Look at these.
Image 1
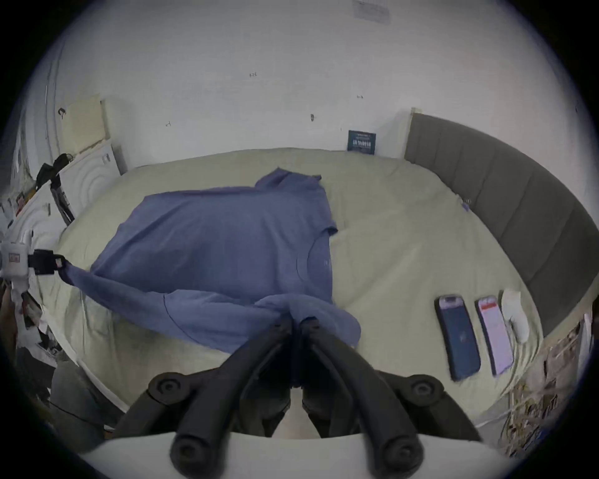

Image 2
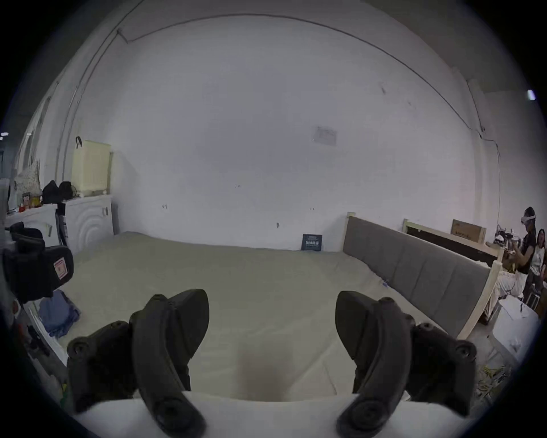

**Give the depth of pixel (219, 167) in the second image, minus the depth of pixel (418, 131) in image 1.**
0.480 meters

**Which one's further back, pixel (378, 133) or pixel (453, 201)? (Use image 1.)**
Pixel (378, 133)

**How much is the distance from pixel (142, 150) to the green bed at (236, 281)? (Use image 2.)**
Approximately 1.420 meters

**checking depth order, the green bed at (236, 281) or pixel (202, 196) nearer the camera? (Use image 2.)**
The green bed at (236, 281)

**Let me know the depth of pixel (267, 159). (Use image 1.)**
Approximately 0.760 meters

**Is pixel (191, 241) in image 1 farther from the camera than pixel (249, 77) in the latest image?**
No

